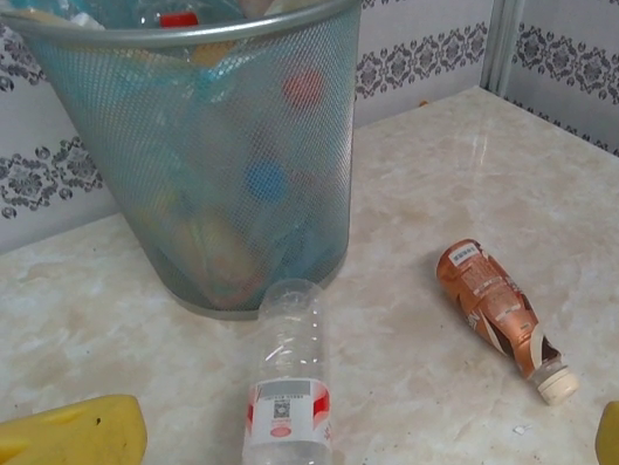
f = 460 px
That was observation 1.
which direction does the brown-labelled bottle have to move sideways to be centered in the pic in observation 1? left
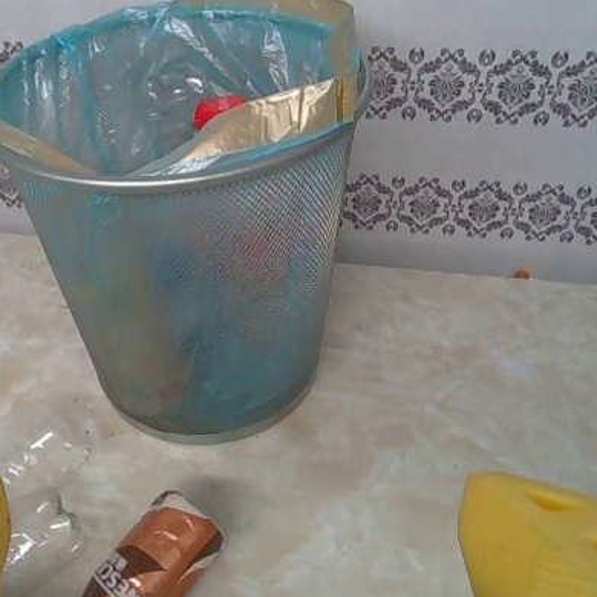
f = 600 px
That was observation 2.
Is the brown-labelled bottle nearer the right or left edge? left
